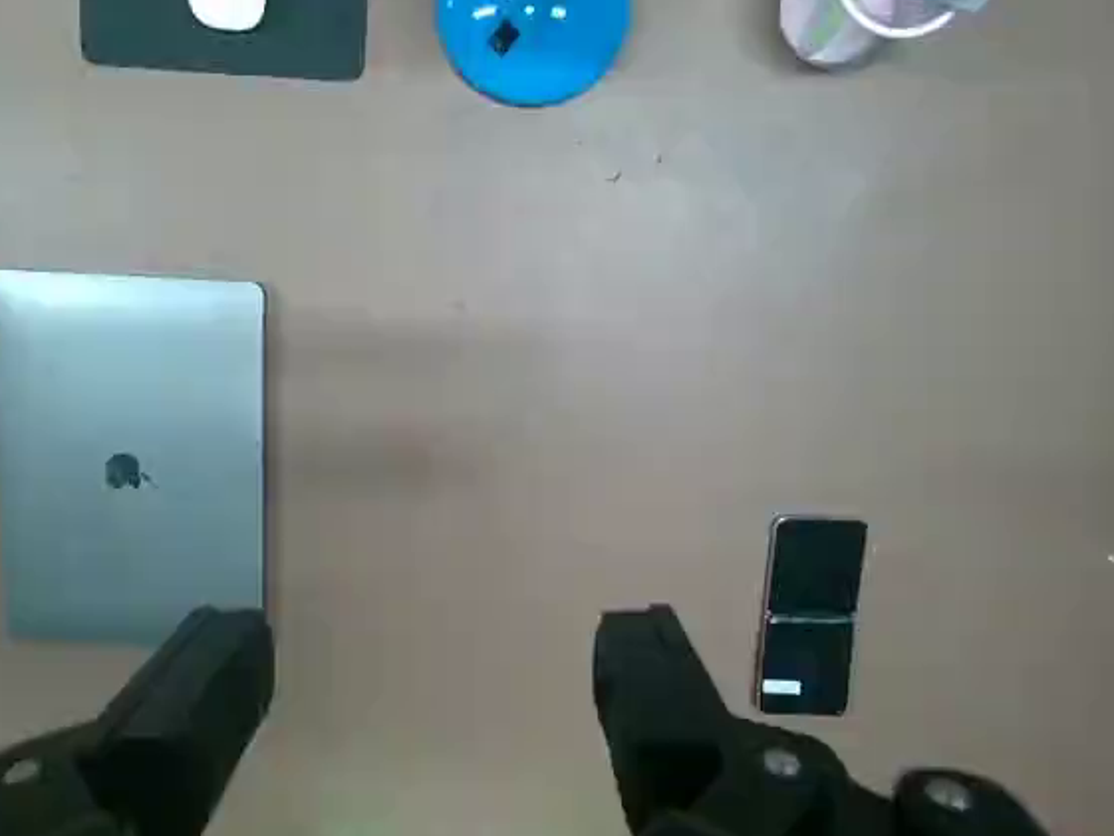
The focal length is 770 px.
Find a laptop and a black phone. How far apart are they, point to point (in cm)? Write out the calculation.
Laptop: pixel (128, 378), depth: about 59.5 cm
Black phone: pixel (817, 555), depth: about 62.1 cm
Difference across the image: about 56.5 cm
Depth difference = 62.1 - 59.5 = 2.6 cm
Straight-line distance = sqrt(difference across the image^2 + depth difference^2) = sqrt(56.5^2 + 2.6^2) = 56.6 cm
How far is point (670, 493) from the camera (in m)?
0.613
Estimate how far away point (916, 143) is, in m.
0.566
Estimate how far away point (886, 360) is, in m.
0.593
